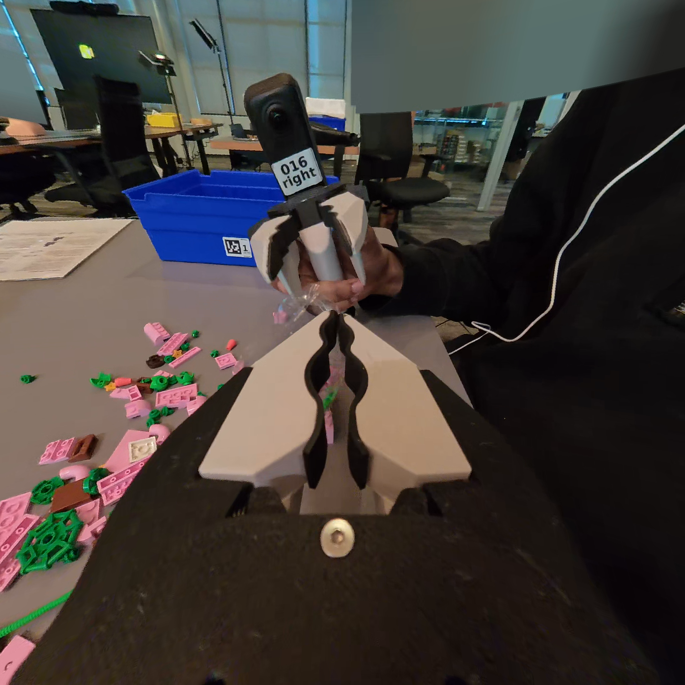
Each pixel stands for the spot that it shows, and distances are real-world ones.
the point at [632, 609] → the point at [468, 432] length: 172mm.
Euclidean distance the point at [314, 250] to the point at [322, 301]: 71mm.
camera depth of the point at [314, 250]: 249mm.
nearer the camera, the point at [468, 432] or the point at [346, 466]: The point at [468, 432].
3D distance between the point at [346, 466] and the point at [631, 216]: 250mm.
